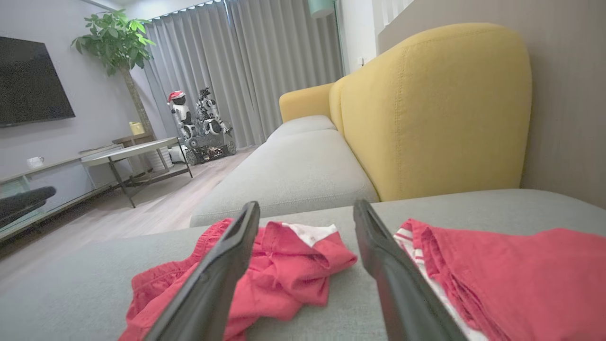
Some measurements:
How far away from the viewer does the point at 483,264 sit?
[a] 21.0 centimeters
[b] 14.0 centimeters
[a] 21.0 centimeters
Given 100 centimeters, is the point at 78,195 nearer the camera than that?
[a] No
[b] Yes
[a] No
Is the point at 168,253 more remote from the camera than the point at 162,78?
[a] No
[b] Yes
[a] No
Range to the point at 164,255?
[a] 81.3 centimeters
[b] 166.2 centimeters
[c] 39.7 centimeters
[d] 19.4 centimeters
[c] 39.7 centimeters
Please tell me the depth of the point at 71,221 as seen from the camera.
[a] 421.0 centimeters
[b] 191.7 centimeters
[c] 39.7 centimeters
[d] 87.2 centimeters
[b] 191.7 centimeters
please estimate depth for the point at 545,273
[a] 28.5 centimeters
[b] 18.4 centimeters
[b] 18.4 centimeters
